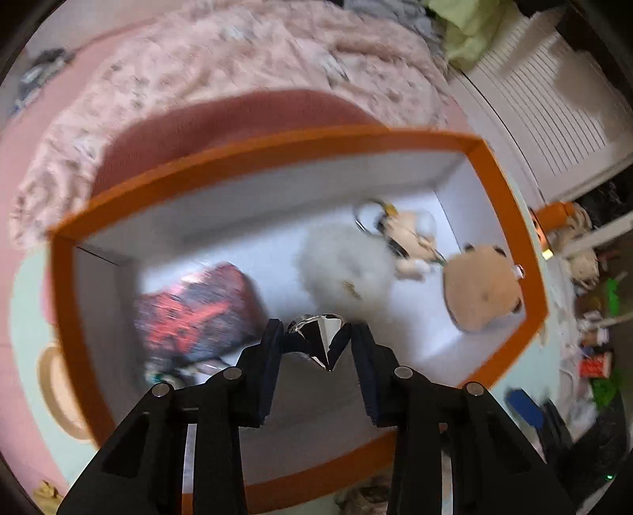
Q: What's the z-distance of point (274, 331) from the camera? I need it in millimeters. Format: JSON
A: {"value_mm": 104}
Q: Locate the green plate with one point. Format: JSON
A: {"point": null}
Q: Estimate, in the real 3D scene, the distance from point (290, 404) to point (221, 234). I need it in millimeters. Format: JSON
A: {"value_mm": 109}
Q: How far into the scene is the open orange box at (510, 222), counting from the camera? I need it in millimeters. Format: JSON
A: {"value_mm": 121}
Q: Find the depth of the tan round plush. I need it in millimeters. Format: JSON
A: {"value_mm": 127}
